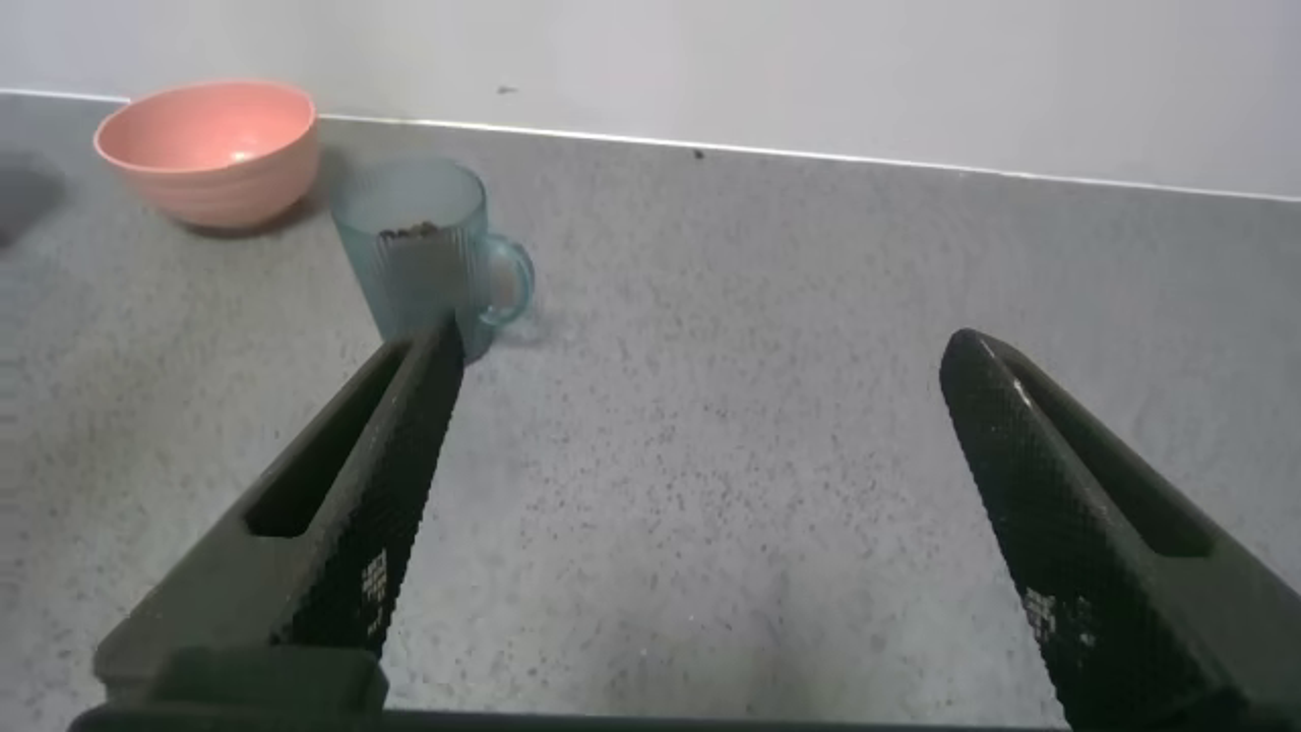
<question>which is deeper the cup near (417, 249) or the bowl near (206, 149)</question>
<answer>the bowl</answer>
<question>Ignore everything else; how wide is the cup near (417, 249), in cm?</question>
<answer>around 8.4 cm</answer>
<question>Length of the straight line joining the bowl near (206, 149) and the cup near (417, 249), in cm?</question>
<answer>around 33.0 cm</answer>
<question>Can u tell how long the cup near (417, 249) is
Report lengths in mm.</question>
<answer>around 130 mm</answer>
